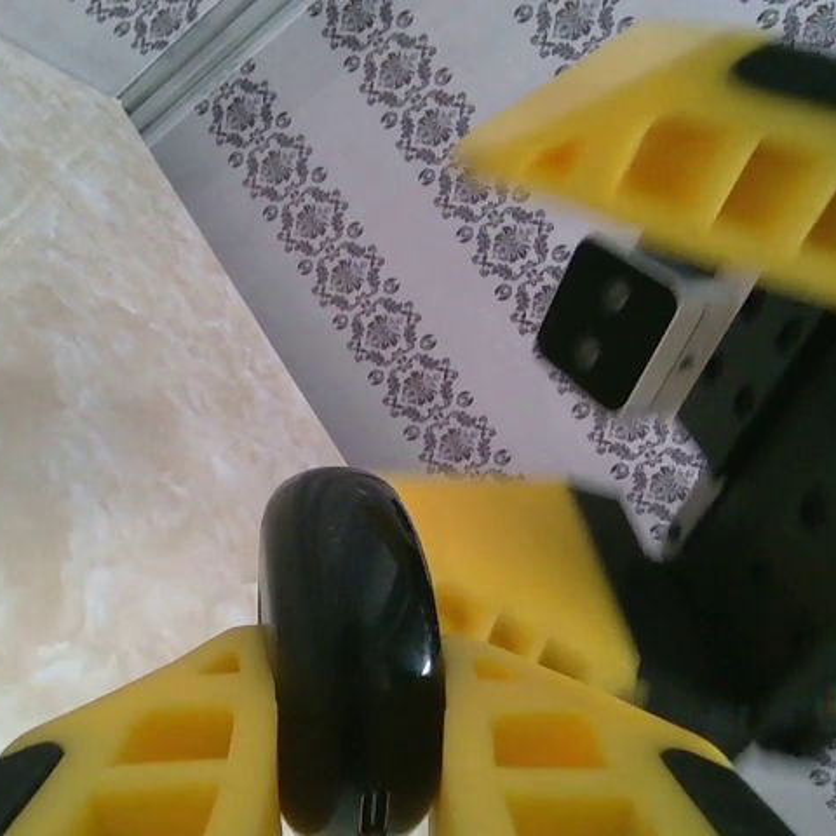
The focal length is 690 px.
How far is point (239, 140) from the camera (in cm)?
62.5
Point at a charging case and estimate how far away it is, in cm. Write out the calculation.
Location: (349, 610)
Edges: (270, 660), (441, 641)
Size in the image = sqrt((441 - 270)^2 + (660 - 641)^2) = 172 px
True size ≈ 1.9 cm
Depth = focal length * true size / size in the image = 690 * 1.9 / 172 = 7.6 cm
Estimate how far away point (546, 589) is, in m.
0.134
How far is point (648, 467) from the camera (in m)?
0.562
